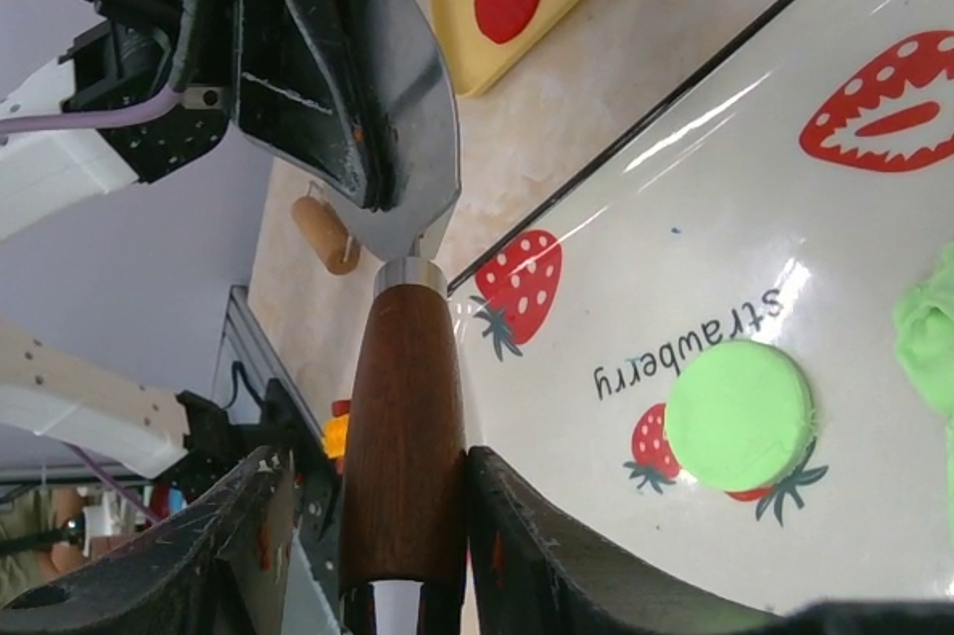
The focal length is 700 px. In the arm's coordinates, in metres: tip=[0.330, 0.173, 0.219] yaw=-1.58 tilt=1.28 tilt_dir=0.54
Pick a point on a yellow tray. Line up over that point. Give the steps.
Yellow tray: at (481, 60)
Where the gripper would land: (860, 447)
Offset right in the picture ≈ -0.213 m
Offset up in the picture ≈ 0.245 m
Picture right, in the arm's axes = (cos(yaw), sin(yaw)) = (cos(-1.58), sin(-1.58)) = (-0.009, -1.000)
Picture up, in the arm's axes = (-sin(yaw), cos(yaw)) = (1.000, -0.009)
Move = offset right × picture right + offset up × picture up = -0.213 × (-0.009, -1.000) + 0.245 × (1.000, -0.009) = (0.247, 0.211) m
Goal = tip + move = (0.330, 0.173) + (0.247, 0.211) = (0.577, 0.384) m
Distance to move = √(0.247² + 0.211²) = 0.325 m
Lined up before moving (within 0.02 m)? 0.325 ≥ 0.02, so no
